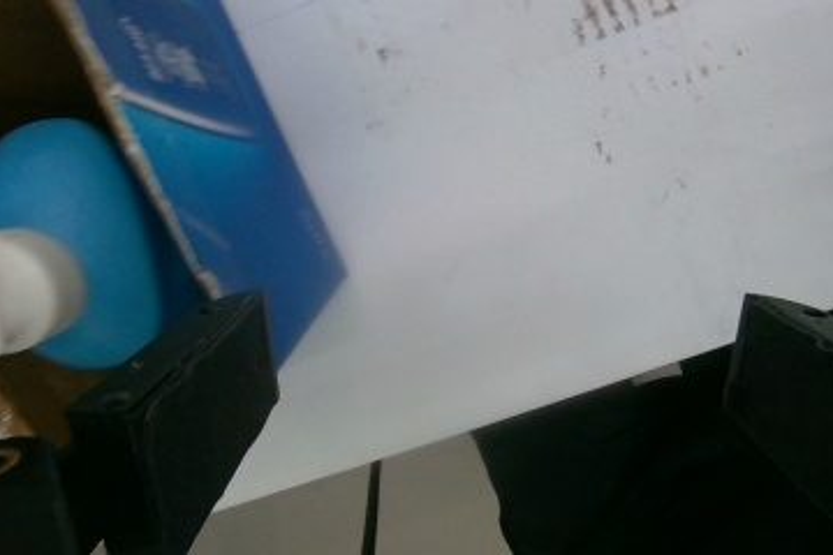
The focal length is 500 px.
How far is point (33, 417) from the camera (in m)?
0.188
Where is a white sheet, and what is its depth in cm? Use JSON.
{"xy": [561, 209], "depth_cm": 32.7}
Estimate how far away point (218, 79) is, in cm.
23.7
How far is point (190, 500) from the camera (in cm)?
6.9
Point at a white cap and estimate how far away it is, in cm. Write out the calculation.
Location: (56, 262)
Endpoints: (21, 230), (21, 350)
Size in pixels = 350 - 230 = 120 px
Physical size ≈ 3.4 cm
Distance = focal length × physical size / size in pixels = 500 × 3.4 / 120 = 14.2 cm
